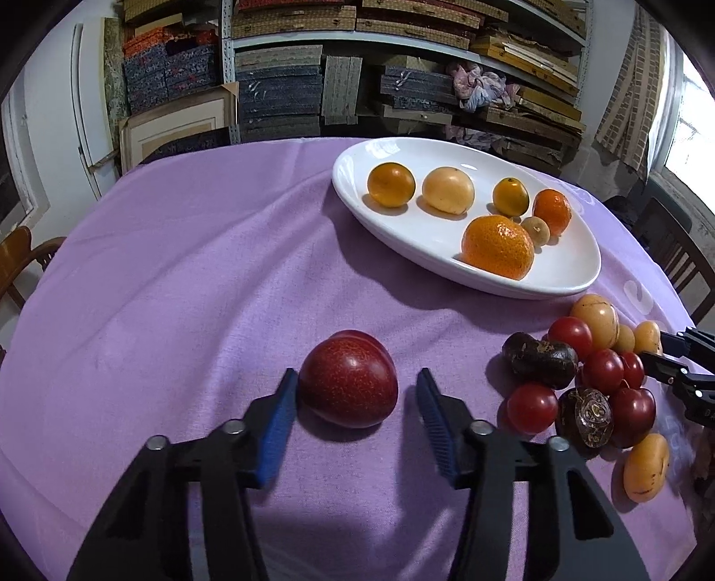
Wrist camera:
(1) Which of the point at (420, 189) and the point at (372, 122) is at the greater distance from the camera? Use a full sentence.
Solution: Of the pair the point at (420, 189) and the point at (372, 122), the one farther out is the point at (372, 122).
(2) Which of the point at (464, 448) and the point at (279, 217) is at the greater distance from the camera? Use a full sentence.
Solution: Of the pair the point at (464, 448) and the point at (279, 217), the one farther out is the point at (279, 217).
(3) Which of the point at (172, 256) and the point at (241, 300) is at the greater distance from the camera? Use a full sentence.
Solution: Of the pair the point at (172, 256) and the point at (241, 300), the one farther out is the point at (172, 256).
